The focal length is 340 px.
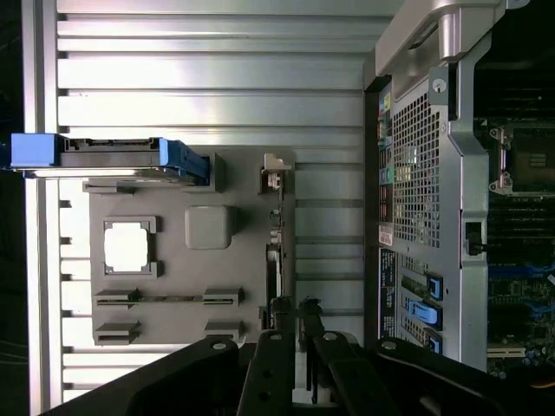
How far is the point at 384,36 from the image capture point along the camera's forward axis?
28.8cm

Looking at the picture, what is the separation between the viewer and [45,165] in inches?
8.14

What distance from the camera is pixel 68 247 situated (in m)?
0.368

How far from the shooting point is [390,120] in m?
0.318

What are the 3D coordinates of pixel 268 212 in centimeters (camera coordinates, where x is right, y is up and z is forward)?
(-0.9, 0.0, 36.4)

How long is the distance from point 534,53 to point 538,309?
0.255 meters

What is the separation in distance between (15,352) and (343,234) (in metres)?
1.411

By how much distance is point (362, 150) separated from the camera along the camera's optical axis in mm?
355

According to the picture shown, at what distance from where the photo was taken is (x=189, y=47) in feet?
1.194

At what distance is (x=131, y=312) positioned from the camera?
361 millimetres

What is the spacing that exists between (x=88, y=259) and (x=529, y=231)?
469 millimetres

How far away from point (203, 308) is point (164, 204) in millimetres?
118

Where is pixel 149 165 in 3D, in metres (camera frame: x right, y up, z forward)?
(-0.079, 0.029, 0.212)

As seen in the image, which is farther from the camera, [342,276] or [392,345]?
[342,276]

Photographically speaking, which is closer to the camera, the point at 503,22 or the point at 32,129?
the point at 503,22

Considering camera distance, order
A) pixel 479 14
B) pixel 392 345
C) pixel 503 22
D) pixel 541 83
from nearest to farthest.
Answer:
pixel 392 345 → pixel 479 14 → pixel 503 22 → pixel 541 83

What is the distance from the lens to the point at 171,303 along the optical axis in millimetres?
338

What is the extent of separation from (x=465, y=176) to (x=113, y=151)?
21.4 centimetres

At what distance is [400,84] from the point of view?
0.307 metres

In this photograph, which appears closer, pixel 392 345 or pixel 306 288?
pixel 392 345

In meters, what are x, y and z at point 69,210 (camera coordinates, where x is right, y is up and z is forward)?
(-0.225, 0.002, 0.368)

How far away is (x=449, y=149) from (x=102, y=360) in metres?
0.396

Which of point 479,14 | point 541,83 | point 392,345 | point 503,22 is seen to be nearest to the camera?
point 392,345
